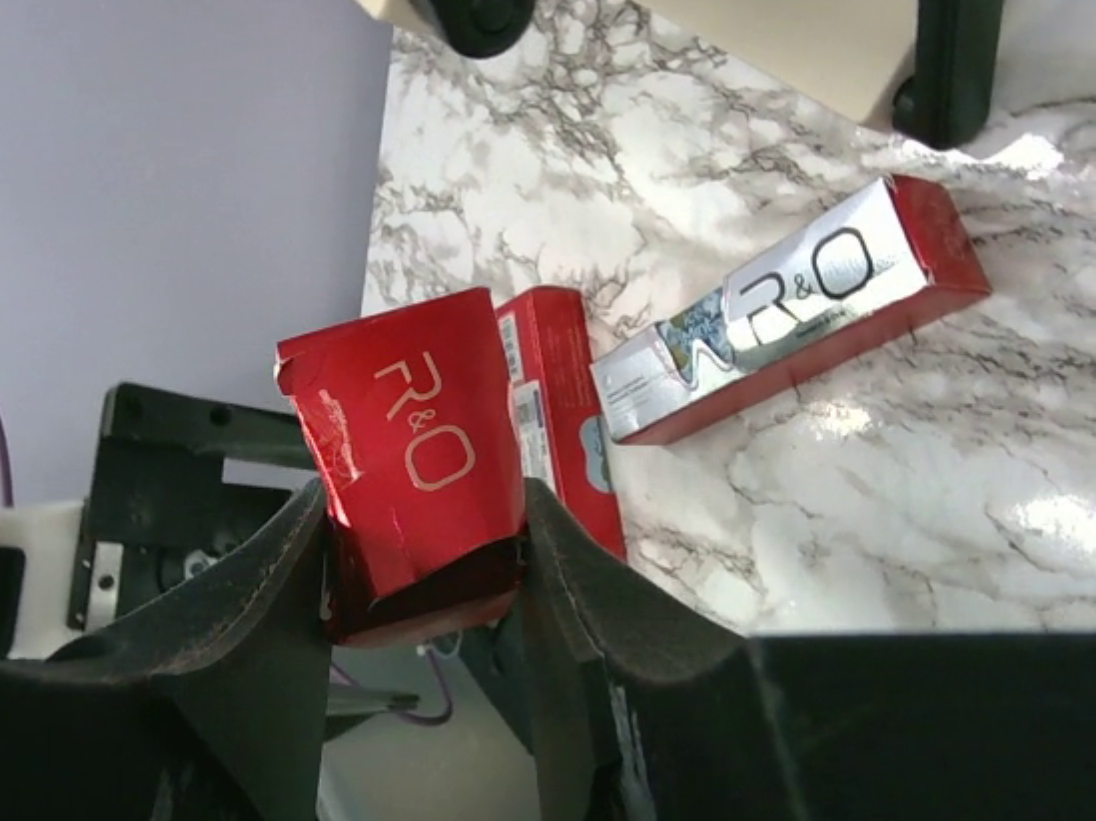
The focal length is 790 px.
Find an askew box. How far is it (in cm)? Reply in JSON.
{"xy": [885, 262], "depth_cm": 28.3}
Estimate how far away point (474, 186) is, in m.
0.617
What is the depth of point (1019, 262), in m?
0.283
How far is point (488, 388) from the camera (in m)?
0.132
